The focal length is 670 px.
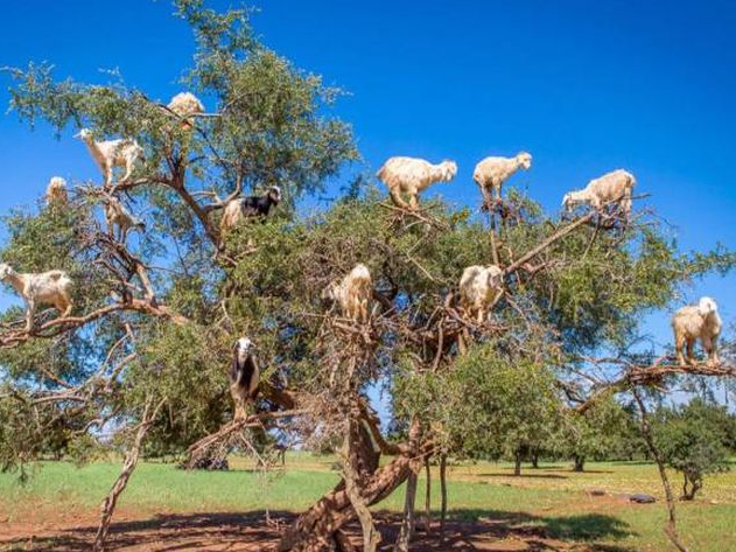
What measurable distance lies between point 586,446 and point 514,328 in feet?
6.07

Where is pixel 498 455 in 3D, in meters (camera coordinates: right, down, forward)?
(1.76, 2.42, 8.96)

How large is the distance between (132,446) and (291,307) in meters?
3.91

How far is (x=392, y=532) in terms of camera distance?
643 inches

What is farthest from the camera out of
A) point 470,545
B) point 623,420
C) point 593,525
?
point 593,525

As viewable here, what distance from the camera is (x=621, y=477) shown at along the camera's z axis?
4171cm

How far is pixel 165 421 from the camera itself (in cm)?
1353

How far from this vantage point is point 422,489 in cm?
3210

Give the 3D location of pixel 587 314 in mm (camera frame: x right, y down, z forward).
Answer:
(4114, 723, 12525)

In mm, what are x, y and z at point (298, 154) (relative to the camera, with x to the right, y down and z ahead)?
(-1417, -2455, 13586)

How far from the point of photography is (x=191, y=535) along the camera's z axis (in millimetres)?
16596

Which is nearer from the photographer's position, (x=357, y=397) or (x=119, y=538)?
(x=357, y=397)

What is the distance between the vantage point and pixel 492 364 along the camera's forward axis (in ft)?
25.5

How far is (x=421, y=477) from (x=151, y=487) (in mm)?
12943

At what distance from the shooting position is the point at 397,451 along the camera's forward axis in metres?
11.4

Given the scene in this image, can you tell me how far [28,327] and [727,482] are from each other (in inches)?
1462

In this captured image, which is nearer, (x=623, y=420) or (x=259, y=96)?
(x=623, y=420)

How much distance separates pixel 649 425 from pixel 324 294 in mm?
5036

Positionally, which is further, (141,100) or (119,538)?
(119,538)

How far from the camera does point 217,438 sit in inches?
336

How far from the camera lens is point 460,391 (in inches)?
306

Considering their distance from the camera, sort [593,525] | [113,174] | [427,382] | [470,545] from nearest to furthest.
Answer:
[427,382], [113,174], [470,545], [593,525]

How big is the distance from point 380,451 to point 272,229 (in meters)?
4.41
